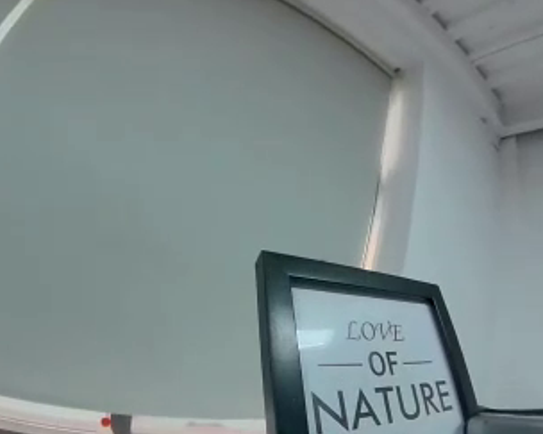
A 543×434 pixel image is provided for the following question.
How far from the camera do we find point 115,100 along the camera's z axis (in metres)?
1.05

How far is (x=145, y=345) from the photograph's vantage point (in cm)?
90.1

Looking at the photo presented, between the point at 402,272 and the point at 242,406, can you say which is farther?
the point at 402,272

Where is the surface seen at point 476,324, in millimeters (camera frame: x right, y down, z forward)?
(1481, 675, 1519)

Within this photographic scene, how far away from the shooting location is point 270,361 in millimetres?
120

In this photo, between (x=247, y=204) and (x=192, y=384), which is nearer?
(x=192, y=384)

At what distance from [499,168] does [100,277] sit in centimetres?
294.1

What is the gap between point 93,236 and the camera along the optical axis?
920 mm

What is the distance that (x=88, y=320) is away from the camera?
33.11 inches

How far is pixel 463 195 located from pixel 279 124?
1274mm

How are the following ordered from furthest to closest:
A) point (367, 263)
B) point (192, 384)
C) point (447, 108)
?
point (447, 108) > point (367, 263) > point (192, 384)

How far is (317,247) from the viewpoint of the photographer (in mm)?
1309

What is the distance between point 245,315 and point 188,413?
1.600 ft

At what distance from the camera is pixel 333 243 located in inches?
53.29

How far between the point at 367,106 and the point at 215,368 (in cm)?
168.4

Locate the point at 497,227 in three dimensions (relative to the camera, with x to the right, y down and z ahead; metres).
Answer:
(1.841, -0.040, 1.852)

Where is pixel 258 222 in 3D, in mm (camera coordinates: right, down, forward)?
(-58, 22, 1202)

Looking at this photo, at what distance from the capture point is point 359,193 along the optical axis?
1.50 metres

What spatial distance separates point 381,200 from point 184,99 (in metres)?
1.11

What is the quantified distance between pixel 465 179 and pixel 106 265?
2101 millimetres

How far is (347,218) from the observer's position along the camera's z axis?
4.664 feet

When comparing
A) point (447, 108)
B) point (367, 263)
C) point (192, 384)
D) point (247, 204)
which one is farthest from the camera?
point (447, 108)

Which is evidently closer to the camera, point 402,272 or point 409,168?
point 402,272
